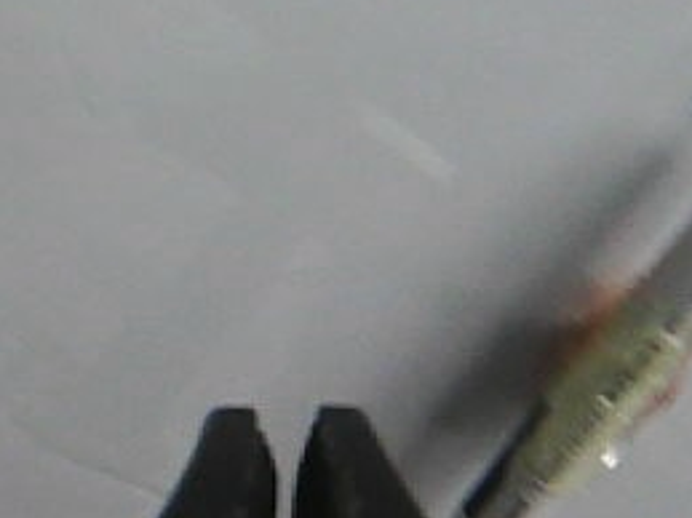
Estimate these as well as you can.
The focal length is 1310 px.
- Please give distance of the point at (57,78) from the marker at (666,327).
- 0.126 m
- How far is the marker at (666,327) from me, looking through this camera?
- 0.260 m
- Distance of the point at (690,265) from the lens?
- 0.258 m
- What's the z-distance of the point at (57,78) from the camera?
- 0.213 m
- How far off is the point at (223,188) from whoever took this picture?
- 0.229 m
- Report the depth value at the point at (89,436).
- 0.250 m
